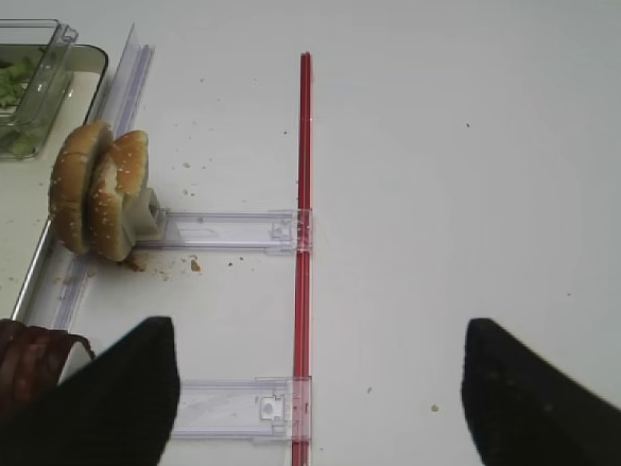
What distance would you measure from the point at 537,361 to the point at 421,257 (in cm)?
30.4

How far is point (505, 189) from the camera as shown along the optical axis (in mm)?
437

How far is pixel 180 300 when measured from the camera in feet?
1.221

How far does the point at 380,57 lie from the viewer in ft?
1.759

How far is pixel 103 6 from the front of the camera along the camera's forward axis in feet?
1.888

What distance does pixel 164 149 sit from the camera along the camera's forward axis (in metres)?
0.456

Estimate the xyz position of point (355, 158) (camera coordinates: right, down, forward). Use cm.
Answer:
(3.9, -6.6, 45.4)

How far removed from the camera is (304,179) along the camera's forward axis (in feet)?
1.440

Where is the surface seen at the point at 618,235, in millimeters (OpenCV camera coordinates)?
(246, 2, 412)

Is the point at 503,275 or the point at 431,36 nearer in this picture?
the point at 503,275

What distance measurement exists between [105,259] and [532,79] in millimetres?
435

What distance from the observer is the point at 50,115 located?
46.4cm

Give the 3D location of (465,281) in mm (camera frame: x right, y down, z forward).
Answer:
(115, 36, 385)

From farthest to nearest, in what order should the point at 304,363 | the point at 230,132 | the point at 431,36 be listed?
the point at 431,36 → the point at 230,132 → the point at 304,363

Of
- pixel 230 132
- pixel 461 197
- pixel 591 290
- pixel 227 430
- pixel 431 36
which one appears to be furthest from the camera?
pixel 431 36

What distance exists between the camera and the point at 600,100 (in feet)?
1.647

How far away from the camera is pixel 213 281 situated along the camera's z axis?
38.2 centimetres

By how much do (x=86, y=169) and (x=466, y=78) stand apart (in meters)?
0.374

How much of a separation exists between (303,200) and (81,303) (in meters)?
0.180

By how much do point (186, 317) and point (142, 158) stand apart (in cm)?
11.3

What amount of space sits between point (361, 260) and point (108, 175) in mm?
187

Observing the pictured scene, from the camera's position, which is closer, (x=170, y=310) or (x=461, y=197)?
(x=170, y=310)
